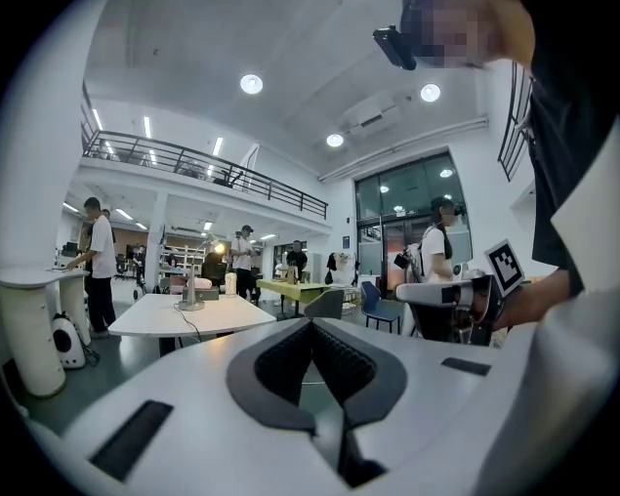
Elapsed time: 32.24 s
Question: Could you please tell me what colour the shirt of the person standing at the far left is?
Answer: The person at the far left is wearing a white shirt.

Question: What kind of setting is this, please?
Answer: An indoor workspace with a railed upper level

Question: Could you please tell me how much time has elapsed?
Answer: 32.24 s

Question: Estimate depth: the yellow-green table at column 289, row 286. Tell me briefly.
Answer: Roughly 1.95 m from the viewpoint.

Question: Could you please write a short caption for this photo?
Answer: A wide-angle view past a gripper's dark jaws shows several people working in a bright, high-ceilinged room.

